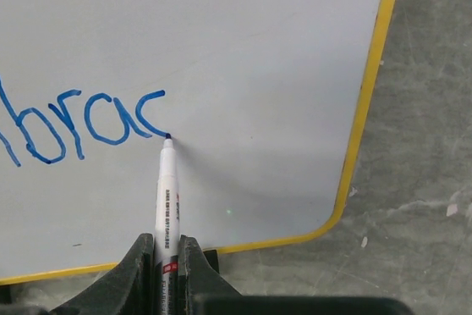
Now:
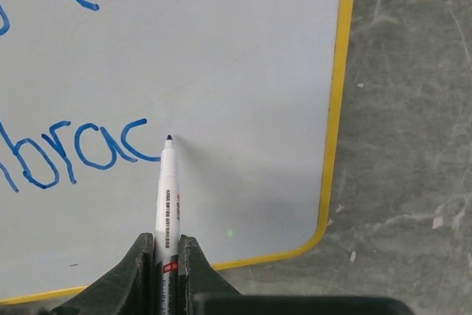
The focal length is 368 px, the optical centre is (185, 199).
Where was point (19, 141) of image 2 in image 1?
[23, 111]
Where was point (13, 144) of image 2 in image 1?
[17, 114]
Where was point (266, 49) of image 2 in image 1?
[304, 17]
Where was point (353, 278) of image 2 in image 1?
[363, 264]
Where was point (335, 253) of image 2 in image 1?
[346, 238]
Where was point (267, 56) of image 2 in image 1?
[304, 25]
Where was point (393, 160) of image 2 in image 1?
[410, 144]
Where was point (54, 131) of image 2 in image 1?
[62, 101]
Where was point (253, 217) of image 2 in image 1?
[269, 200]
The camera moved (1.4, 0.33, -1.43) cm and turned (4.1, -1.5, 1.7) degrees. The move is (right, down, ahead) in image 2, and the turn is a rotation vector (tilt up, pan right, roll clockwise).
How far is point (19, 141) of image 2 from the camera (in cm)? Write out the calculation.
Same point in image 1: (23, 111)
Lens distortion: small
Corrected for the turn = (23, 111) rotated by (-4.1, 1.5, -1.7) degrees = (34, 144)
Shift in x = 34 - 19 = 15 px
Pixels from centre = 34 - 185 = -151 px
Depth = (focal length * move right - pixels from centre * move ahead) / shift = (368 * 1.4 - (-151) * (-1.43)) / 15 = (515.2 - 215.93) / 15 = 299.27 / 15 = 20.0 cm
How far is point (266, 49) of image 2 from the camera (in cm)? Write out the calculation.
Same point in image 1: (304, 17)
Lens distortion: small
Corrected for the turn = (304, 17) rotated by (-4.1, 1.5, -1.7) degrees = (306, 44)
Shift in x = 306 - 266 = 40 px
Pixels from centre = 306 - 185 = 121 px
Depth = (focal length * move right - pixels from centre * move ahead) / shift = (368 * 1.4 - 121 * (-1.43)) / 40 = (515.2 - (-173.03)) / 40 = 688.23 / 40 = 17.2 cm
